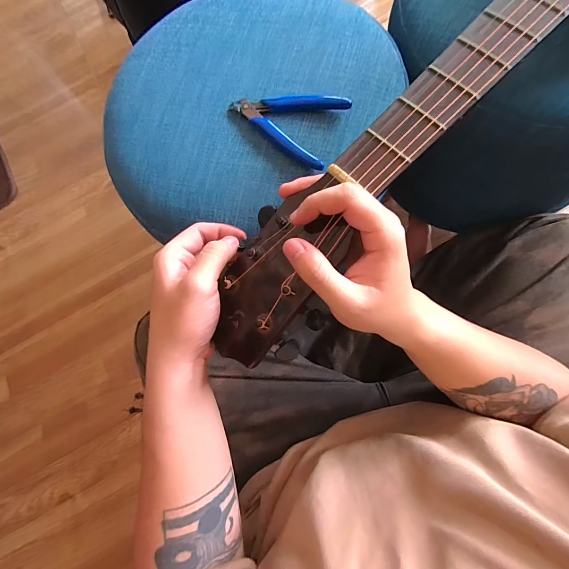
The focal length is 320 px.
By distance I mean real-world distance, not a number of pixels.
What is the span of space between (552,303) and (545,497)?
27.0cm

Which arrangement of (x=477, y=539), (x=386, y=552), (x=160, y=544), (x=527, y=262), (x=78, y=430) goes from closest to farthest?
(x=477, y=539)
(x=386, y=552)
(x=160, y=544)
(x=527, y=262)
(x=78, y=430)

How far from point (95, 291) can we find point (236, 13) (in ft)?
2.019

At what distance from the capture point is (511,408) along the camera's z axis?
31.6 centimetres

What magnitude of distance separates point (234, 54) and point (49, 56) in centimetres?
93.4

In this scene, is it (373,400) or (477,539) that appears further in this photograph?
(373,400)

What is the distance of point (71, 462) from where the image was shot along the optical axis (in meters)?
0.662

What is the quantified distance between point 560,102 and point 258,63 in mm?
302

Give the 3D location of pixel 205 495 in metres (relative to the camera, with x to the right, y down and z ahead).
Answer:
(-0.072, 0.191, 0.298)

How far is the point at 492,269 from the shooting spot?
1.379 ft

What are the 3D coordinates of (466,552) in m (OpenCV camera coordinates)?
(0.115, 0.169, 0.206)

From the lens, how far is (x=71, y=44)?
0.927 meters

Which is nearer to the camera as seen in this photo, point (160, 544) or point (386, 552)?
point (386, 552)

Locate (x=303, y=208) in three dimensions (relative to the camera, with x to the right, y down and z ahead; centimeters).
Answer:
(1.4, -5.4, 23.0)

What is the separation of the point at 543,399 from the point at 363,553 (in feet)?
0.715

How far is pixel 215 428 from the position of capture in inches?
12.29

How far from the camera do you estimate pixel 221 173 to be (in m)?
0.323

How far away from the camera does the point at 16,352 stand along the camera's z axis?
0.726 metres

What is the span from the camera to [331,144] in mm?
316

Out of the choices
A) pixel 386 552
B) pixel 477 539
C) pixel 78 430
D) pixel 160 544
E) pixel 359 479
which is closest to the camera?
pixel 477 539

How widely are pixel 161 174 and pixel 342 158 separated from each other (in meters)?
0.197

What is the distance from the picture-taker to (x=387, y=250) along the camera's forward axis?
22.8 centimetres

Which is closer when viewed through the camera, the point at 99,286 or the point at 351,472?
the point at 351,472
